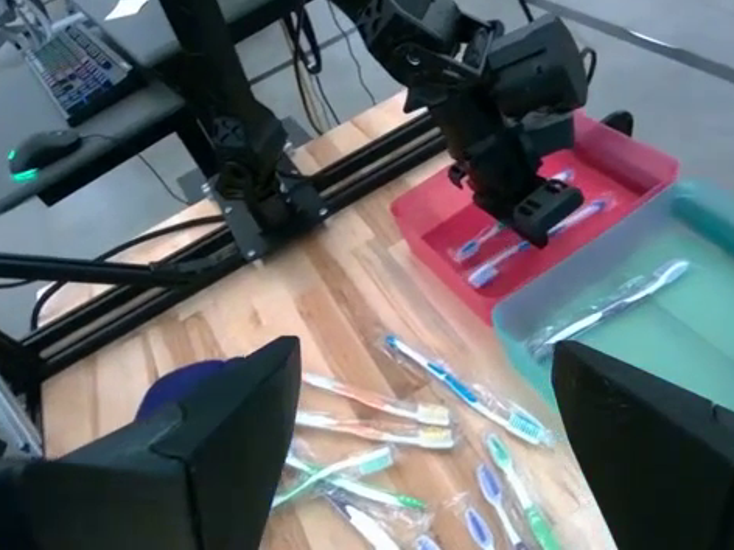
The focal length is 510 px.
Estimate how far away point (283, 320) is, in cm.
59.1
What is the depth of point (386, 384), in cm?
50.6
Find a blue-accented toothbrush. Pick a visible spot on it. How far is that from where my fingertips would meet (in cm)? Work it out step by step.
Where the fingertips would meet: pixel (429, 358), depth ≈ 10.9 cm
Blue-accented toothbrush: pixel (521, 426), depth ≈ 44.4 cm
Ahead = object depth − fingertip depth = 44.4 − 10.9 = 33.5 cm
Right of the fingertips ≈ 11.4 cm
Down from the fingertips ≈ 11.7 cm
Total distance = √(ahead² + right² + down²) = √(33.5² + 11.4² + 11.7²) = 37.3 cm
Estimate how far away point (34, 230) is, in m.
2.340
